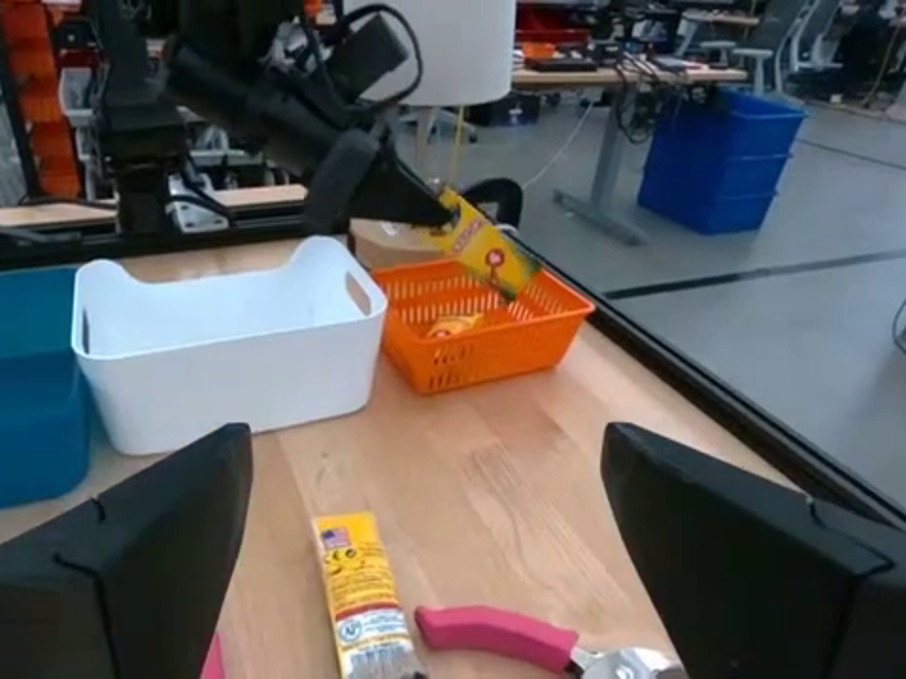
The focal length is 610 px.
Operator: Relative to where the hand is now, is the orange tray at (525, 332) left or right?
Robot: Right
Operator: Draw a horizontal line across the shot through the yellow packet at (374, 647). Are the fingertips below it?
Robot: No
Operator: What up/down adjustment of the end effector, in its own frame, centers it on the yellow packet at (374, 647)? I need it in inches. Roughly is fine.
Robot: 7 in down
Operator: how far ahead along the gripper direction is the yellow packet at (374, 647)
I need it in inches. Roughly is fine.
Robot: ~4 in
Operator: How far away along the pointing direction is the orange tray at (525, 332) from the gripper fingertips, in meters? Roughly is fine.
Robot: ~0.33 m
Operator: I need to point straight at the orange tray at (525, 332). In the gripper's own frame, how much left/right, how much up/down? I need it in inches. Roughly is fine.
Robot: 4 in right; 4 in down
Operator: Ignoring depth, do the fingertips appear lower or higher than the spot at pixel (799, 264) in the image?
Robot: Lower
